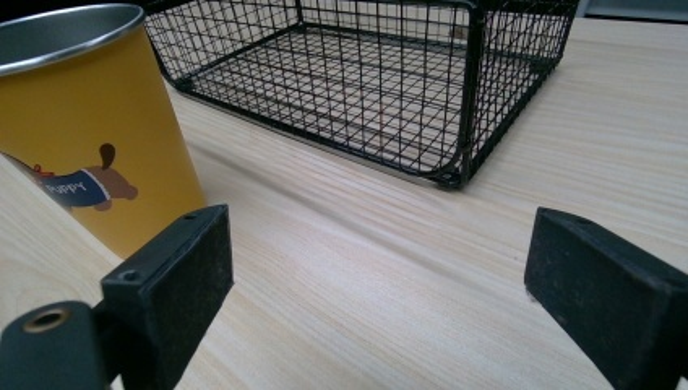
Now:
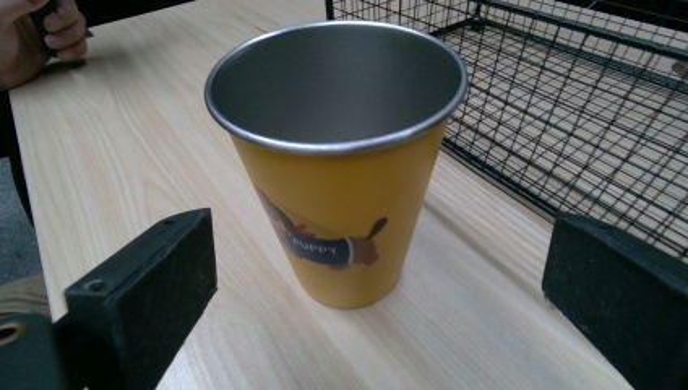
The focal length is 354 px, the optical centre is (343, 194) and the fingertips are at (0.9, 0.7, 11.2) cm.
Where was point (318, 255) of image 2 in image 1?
[76, 197]
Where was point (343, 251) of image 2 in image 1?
[91, 185]
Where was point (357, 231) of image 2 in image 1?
[90, 161]
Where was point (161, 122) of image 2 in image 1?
out of view
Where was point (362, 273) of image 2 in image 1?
[132, 210]
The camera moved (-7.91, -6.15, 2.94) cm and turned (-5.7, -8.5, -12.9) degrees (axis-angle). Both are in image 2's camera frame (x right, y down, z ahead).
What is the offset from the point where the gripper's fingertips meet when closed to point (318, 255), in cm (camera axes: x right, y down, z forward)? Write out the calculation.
In image 1: (76, 197)
Lens distortion: small
Without the rotation = (76, 197) rotated by (5.7, 8.5, 12.9) degrees = (157, 114)
Disparity in x = 157 - 318 = -161 px
Pixels from centre = 157 - 343 = -186 px
Depth = (focal length * move right - pixels from centre * move ahead) / disparity = (354 * (-7.91) - (-186) * 2.94) / (-161) = (-2800.14 - (-546.84)) / (-161) = -2253.3 / (-161) = 14.0 cm
Right of the camera = (x - centre x) * depth / focal length = (318 - 343) * 14.0 / 354 = -1.0 cm
Down from the camera = (y - centre y) * depth / focal length = (255 - 194) * 14.0 / 354 = 2.4 cm
Offset = (right, down, depth) - fingertips = (-1.0, 2.4, 14.0) - (0.9, 0.7, 11.2) = (-1.9, 1.7, 2.8) cm
Between the fingers? no
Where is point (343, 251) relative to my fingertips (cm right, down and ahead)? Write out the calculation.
In image 1: (91, 185)
Lens distortion: small
Without the rotation = (91, 185) rotated by (5.7, 8.5, 12.9) degrees = (171, 105)
Disparity in x = 171 - 343 = -172 px
Pixels from centre = 171 - 343 = -172 px
Depth = (focal length * move right - pixels from centre * move ahead) / disparity = (354 * (-7.91) - (-172) * 2.94) / (-172) = (-2800.14 - (-505.68)) / (-172) = -2294.46 / (-172) = 13.3 cm
Right of the camera = (x - centre x) * depth / focal length = (343 - 343) * 13.3 / 354 = 0.0 cm
Down from the camera = (y - centre y) * depth / focal length = (251 - 194) * 13.3 / 354 = 2.1 cm
Offset = (right, down, depth) - fingertips = (0.0, 2.1, 13.3) - (0.9, 0.7, 11.2) = (-0.9, 1.4, 2.1) cm
Between the fingers? no
